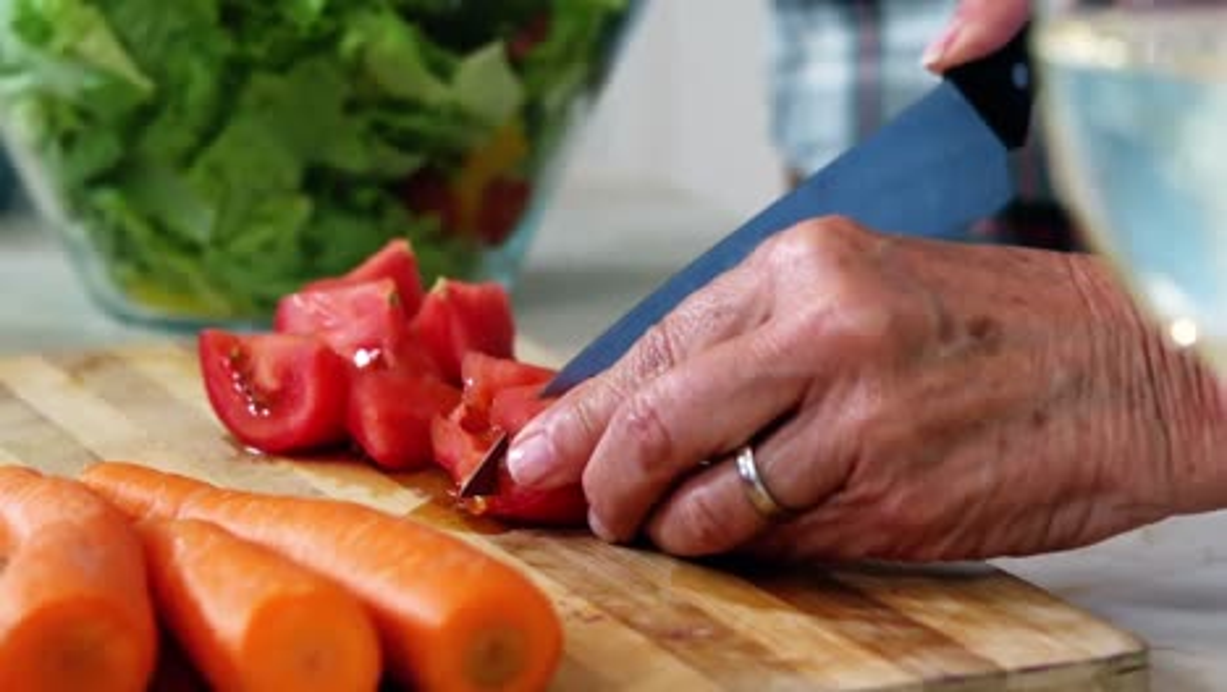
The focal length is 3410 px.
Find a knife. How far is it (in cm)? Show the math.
Position in the image: (863, 190)
Endpoints: (460, 488), (1031, 90)
Size in pixels = sqrt((1031 - 460)**2 + (488 - 90)**2) = 696 px
True size ~ 19.0 cm
Depth = focal length * true size / size in pixels = 3410 * 19.0 / 696 = 93.1 cm
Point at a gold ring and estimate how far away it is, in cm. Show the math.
Position in the image: (759, 486)
Endpoints: (738, 452), (774, 520)
Size in pixels = sqrt((774 - 738)**2 + (520 - 452)**2) = 77 px
True size ~ 1.9 cm
Depth = focal length * true size / size in pixels = 3410 * 1.9 / 77 = 84.1 cm
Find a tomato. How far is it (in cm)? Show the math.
Position in the image: (507, 491)
Endpoints: (431, 428), (580, 525)
Size in pixels = sqrt((580 - 431)**2 + (525 - 428)**2) = 178 px
True size ~ 4.7 cm
Depth = focal length * true size / size in pixels = 3410 * 4.7 / 178 = 90.0 cm
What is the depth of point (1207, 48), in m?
0.585
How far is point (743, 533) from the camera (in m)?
0.862
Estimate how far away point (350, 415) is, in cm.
97.2
